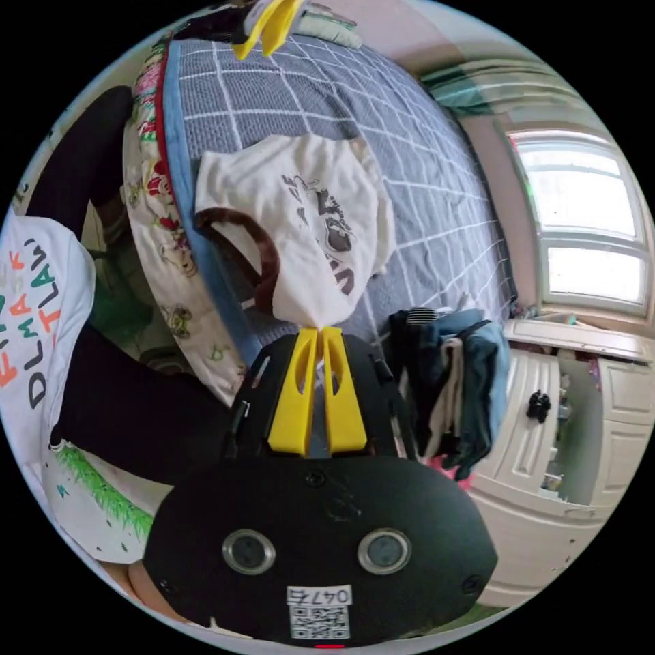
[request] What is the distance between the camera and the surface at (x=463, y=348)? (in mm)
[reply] 241
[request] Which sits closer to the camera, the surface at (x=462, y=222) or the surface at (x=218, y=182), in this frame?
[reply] surface at (x=218, y=182)
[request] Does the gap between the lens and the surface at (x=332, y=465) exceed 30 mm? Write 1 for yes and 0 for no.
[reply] 1
